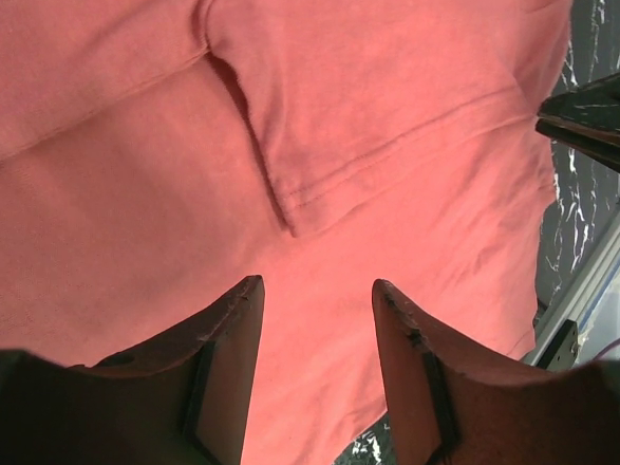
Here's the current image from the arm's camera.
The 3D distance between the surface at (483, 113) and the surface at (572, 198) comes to 0.214 m.
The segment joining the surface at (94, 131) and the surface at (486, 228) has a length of 0.252 m.
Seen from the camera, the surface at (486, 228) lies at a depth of 0.289 m.
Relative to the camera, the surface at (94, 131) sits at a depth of 0.129 m.
